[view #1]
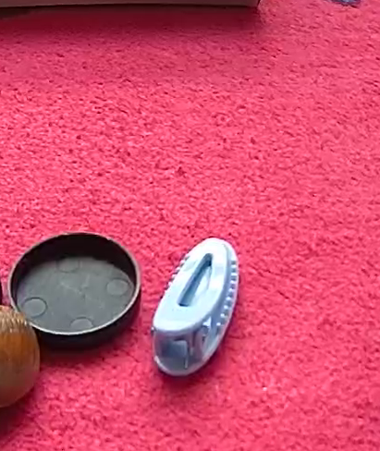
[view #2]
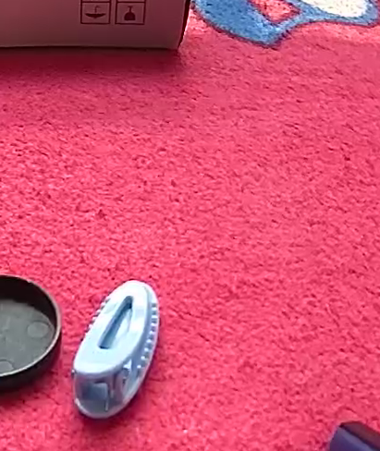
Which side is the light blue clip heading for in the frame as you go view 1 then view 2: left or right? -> left
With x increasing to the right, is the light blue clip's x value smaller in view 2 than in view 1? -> yes
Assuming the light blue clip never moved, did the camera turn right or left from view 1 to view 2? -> right
